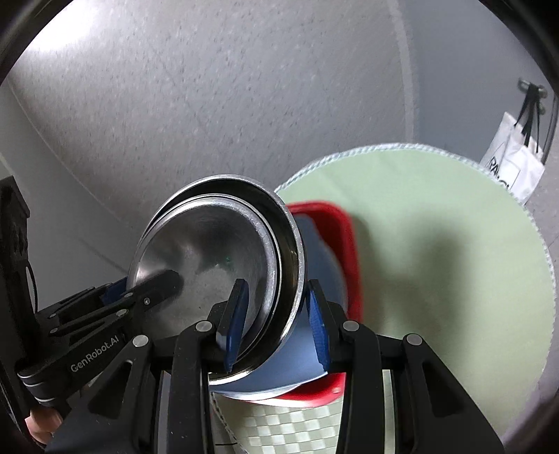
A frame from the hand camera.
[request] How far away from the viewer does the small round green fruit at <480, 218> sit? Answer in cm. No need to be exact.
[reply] Not visible
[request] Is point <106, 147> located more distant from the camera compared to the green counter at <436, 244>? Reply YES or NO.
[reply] YES
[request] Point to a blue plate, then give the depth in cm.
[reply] <291, 355>, 15 cm
